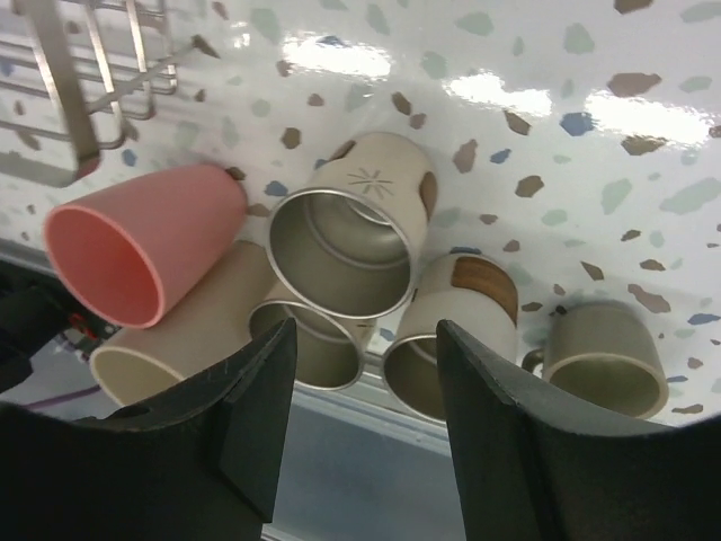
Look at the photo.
Question: What is the direct line distance between the spot at (223, 100) and the olive-tan mug near (603, 355)? [cm] Digits only.
Answer: 26.9

Question: What is the direct line distance between the spot at (310, 434) and the spot at (641, 227)? [cm] Digits only.
Answer: 39.6

Question: What is the direct line distance between the spot at (270, 23) and the spot at (322, 320)? [cm] Digits only.
Answer: 18.8

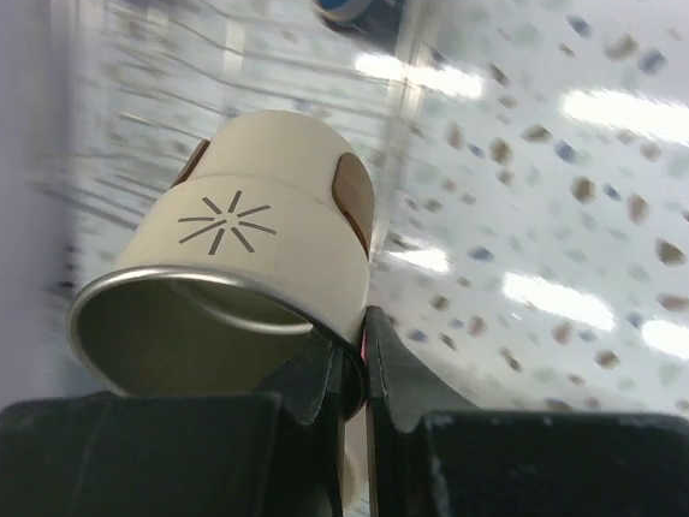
Question: What is the direct line distance between the cup near (255, 265) and the spot at (381, 159)? [cm] Digits only.
Answer: 34.6

Question: What is the direct line distance between the spot at (601, 299) and the spot at (678, 219)? [cm] Digits only.
Answer: 8.1

Question: What is the direct line distance between the spot at (444, 137) and the spot at (577, 9)? [cm] Digits only.
Answer: 13.4

